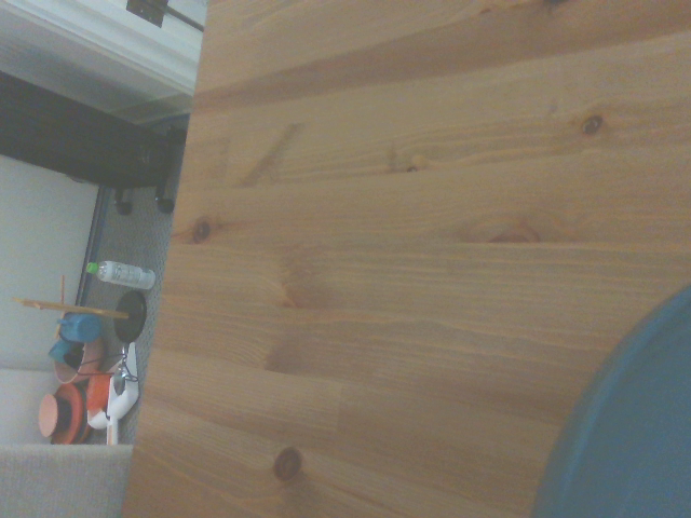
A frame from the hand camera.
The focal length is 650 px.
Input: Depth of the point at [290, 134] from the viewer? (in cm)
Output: 51.2 centimeters
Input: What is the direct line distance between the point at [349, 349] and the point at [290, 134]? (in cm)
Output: 18.4 centimeters
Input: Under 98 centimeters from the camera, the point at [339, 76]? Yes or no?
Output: yes
